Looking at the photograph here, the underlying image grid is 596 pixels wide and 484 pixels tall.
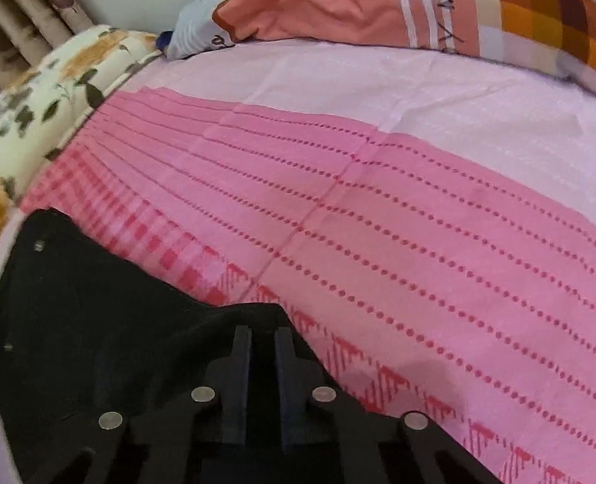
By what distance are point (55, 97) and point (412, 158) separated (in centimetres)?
64.3

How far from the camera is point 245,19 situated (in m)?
0.344

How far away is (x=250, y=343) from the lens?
0.342 feet

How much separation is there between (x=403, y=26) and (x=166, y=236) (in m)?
0.296

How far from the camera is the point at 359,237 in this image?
0.153 m

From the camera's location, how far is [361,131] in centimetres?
19.7

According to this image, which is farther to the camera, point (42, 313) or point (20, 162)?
point (20, 162)

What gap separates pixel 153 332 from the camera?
0.127 m

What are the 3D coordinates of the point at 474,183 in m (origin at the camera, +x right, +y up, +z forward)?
(0.102, 0.034, 0.150)

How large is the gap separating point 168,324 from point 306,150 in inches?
5.59

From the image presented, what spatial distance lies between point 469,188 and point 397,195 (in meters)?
0.044

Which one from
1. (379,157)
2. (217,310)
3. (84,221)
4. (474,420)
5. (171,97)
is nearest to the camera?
(474,420)

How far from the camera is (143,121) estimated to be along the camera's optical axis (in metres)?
0.333

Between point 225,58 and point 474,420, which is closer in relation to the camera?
point 474,420

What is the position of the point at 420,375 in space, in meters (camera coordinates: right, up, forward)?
(0.053, -0.054, 0.109)

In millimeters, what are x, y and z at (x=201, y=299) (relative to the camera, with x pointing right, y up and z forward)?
(-54, -32, 160)

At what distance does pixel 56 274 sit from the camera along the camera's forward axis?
0.156 metres

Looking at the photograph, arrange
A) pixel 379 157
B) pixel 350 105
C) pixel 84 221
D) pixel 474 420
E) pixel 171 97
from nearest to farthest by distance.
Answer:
1. pixel 474 420
2. pixel 379 157
3. pixel 350 105
4. pixel 84 221
5. pixel 171 97

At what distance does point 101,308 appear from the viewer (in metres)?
0.138

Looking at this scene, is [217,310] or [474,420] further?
[217,310]

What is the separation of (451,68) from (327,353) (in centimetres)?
25.8

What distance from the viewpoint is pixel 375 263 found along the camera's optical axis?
0.469ft

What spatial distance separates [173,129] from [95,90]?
1.123 feet
